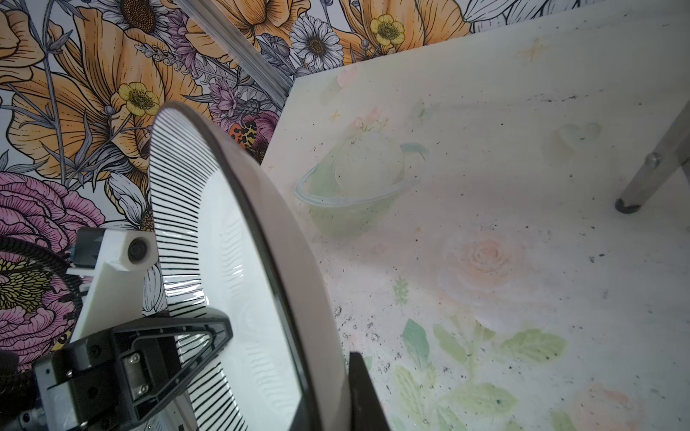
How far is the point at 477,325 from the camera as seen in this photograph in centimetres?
26.9

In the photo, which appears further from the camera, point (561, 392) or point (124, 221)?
point (124, 221)

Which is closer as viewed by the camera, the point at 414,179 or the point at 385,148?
the point at 414,179

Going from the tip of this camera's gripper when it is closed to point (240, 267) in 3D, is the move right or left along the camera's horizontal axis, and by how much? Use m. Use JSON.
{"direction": "left", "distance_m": 0.066}

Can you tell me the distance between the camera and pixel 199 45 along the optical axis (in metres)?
0.54

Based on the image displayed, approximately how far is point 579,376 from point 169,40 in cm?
79.8

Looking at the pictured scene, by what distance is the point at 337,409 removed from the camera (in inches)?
2.38

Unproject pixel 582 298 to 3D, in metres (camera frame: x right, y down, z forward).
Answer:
(0.234, 0.062, 0.230)

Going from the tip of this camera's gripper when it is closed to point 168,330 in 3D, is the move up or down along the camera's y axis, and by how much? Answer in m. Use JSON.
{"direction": "down", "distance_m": 0.021}

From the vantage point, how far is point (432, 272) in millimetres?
313

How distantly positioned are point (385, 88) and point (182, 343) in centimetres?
47.3

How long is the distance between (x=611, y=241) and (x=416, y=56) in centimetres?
38.0

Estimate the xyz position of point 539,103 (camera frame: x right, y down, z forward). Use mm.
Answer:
(250, -145, 300)

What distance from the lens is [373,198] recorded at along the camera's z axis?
39.7cm

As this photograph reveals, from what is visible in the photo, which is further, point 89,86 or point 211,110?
point 211,110

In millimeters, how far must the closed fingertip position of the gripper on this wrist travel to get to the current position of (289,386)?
67

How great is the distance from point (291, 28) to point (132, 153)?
406mm

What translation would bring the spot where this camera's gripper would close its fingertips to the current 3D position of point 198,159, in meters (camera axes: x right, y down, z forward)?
(-0.078, -0.087, 0.044)

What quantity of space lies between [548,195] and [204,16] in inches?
27.79

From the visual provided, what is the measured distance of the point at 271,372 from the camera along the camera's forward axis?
0.16 m

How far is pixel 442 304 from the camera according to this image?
295 millimetres

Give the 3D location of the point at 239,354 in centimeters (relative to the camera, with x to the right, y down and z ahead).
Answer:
(-7.3, 8.7, 17.9)

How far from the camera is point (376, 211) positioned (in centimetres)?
38.8

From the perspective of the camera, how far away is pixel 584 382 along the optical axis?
0.21 m

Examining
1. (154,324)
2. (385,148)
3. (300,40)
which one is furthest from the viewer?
(300,40)

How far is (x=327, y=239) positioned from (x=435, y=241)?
181 millimetres

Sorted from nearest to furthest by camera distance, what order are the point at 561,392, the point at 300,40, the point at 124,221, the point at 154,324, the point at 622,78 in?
the point at 154,324, the point at 561,392, the point at 622,78, the point at 124,221, the point at 300,40
